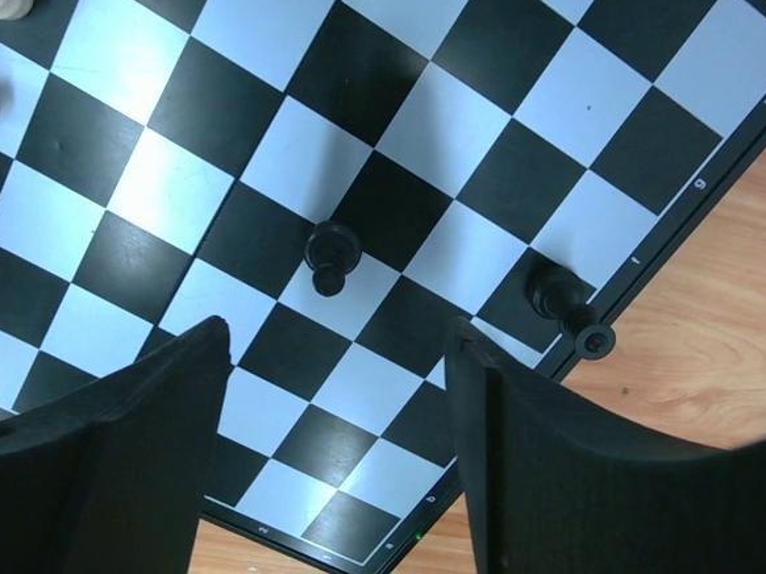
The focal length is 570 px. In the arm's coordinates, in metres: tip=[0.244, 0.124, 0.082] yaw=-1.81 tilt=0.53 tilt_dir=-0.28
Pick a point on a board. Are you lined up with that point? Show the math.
Board: pixel (508, 103)
Spot straight below the gripper: (336, 300)
Error right in the picture ≈ 0.054 m
Error up in the picture ≈ 0.053 m
Picture right, in the arm's axes = (cos(yaw), sin(yaw)) = (cos(-1.81), sin(-1.81)) = (-0.237, -0.972)
Picture up, in the arm's axes = (-sin(yaw), cos(yaw)) = (0.972, -0.237)
Move = error right · picture right + error up · picture up = 0.054 · (-0.237, -0.972) + 0.053 · (0.972, -0.237) = (0.039, -0.065) m
New position = tip + move = (0.244, 0.124) + (0.039, -0.065) = (0.283, 0.059) m
Distance to move = √(0.039² + (-0.065)²) = 0.076 m
Lined up (within 0.02 m)? 0.076 ≥ 0.02, so no
